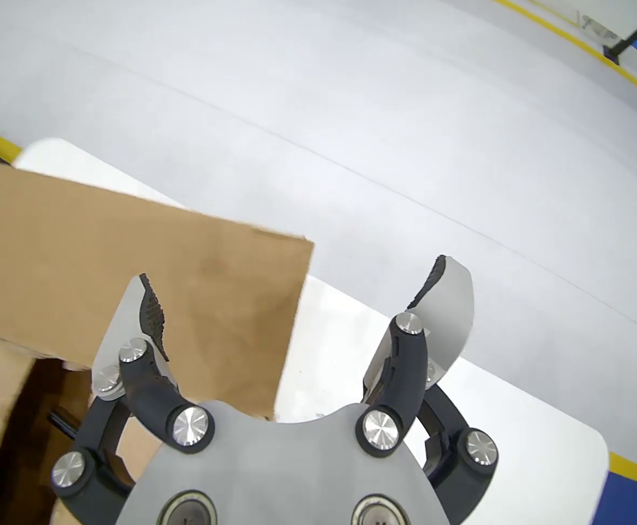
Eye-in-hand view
Who's farther from the camera here, the spot at pixel (304, 179) or the spot at pixel (466, 61)? Answer in JSON.
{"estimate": "spot at pixel (466, 61)"}
I'd like to know the distance between the spot at pixel (466, 61) and the spot at pixel (556, 281). (in metres) Answer in JSON.
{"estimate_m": 1.32}
If I'm looking through this camera, how far away is the spot at pixel (501, 177), in metres? Answer in JSON.
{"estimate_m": 1.31}
Estimate the true distance between the spot at pixel (517, 171) and the spot at pixel (404, 179). (in metres) Answer in JSON.
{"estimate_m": 0.66}
For this image, is the spot at pixel (556, 281) less than 0.8 meters away from the camera? Answer in JSON.
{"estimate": false}
Am I right that the spot at pixel (517, 171) is closer to the camera than the spot at pixel (335, 213), or not? Answer in JSON.
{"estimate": false}
Find the real distance, not the image one, between the spot at pixel (335, 213) and the spot at pixel (304, 179). (in metres) Answer in JSON.
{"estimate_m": 0.21}
Depth estimate for the spot at pixel (404, 179), please. (in metres) Answer in JSON.
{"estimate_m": 1.21}
